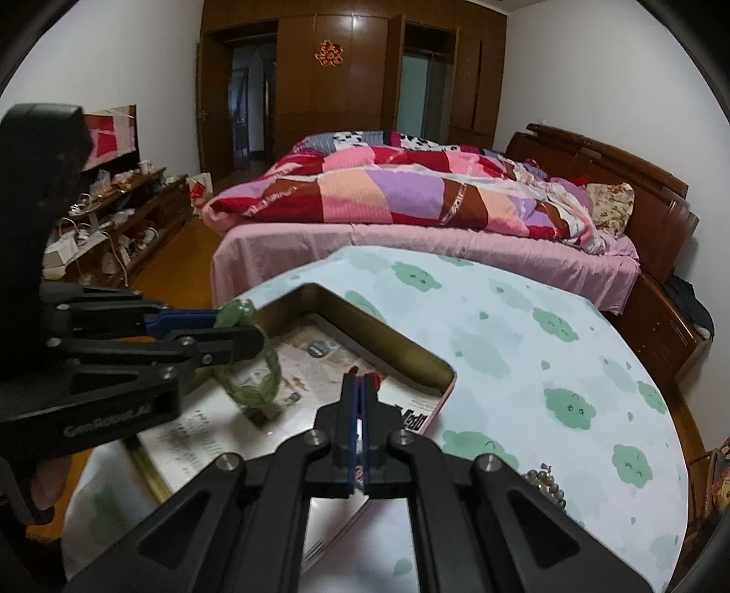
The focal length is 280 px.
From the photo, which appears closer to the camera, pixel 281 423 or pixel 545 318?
pixel 281 423

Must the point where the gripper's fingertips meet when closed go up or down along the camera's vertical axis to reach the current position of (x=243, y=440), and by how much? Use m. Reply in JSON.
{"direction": "down", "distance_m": 0.053}

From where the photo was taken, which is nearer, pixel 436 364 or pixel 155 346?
pixel 155 346

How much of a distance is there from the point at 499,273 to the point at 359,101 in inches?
120.75

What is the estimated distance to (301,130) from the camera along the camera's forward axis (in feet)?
8.530

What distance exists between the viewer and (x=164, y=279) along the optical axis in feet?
4.421

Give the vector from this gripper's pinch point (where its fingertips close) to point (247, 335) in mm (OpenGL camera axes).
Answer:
(-57, 24, -8)

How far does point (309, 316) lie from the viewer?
0.867 ft

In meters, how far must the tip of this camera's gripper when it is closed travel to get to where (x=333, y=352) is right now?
0.113

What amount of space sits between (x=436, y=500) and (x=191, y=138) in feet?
11.338

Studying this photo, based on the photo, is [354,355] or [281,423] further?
[354,355]

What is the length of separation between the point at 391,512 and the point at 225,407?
0.456 feet

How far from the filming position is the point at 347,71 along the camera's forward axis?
7.181 ft

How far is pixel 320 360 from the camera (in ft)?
0.765

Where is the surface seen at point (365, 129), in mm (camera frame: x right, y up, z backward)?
(107, 2042, -2671)

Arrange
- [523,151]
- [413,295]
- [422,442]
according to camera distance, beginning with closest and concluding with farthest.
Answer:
[422,442] < [413,295] < [523,151]

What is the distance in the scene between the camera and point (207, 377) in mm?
198

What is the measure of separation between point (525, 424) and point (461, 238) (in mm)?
745

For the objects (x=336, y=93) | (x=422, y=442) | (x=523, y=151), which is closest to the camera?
(x=422, y=442)

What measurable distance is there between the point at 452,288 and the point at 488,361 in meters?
0.113

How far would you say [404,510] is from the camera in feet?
0.477

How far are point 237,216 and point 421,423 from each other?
0.833 metres

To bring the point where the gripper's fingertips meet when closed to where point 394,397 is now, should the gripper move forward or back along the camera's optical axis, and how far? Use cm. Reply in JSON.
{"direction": "forward", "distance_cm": 8.1}

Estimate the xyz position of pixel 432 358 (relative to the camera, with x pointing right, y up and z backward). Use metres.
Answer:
(0.054, -0.033, -0.193)

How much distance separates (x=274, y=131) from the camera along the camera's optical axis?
2.570m

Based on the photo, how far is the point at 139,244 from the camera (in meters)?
1.380

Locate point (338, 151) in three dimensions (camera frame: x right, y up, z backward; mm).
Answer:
(-75, 674, -1044)
